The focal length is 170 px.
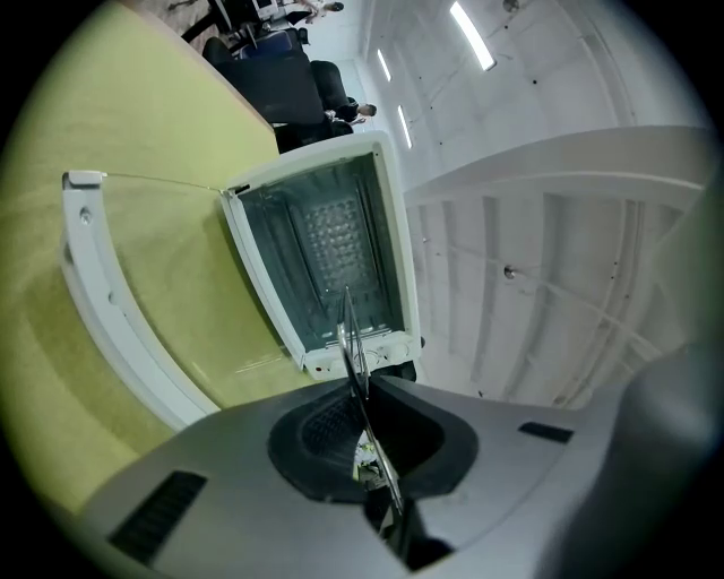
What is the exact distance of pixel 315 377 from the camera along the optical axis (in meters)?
0.354

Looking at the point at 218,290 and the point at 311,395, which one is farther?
the point at 218,290

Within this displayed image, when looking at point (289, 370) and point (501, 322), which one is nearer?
point (289, 370)

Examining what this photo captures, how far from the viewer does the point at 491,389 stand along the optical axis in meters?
3.557

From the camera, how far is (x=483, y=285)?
337.4cm

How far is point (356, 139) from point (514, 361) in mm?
4388

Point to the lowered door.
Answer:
(95, 297)

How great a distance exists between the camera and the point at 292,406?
0.063 m

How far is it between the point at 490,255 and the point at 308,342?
3785 mm

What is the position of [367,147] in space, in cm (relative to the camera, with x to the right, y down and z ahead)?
(0.5, -19.8, 19.4)

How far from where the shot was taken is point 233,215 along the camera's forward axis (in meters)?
0.200

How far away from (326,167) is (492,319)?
171.09 inches

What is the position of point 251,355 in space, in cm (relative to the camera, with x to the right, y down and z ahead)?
(-17.0, 9.7, 22.5)

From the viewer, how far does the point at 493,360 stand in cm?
343.3

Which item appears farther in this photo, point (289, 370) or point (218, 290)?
point (289, 370)

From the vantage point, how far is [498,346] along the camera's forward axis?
3.233 meters

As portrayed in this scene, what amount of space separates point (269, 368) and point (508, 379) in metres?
4.731

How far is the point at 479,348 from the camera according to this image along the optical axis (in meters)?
3.978
